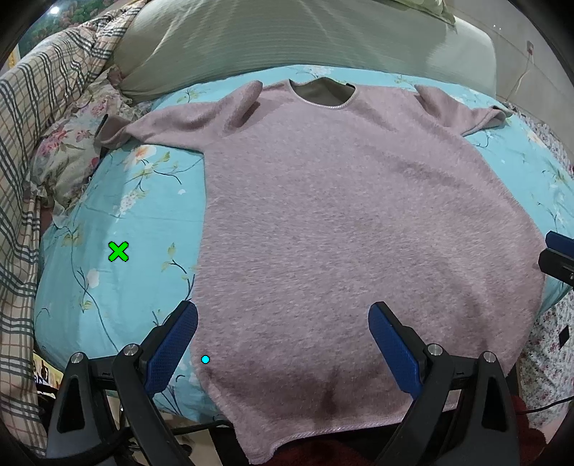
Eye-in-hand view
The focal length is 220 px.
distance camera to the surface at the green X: 22 centimeters.
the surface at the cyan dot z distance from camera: 14 centimeters.
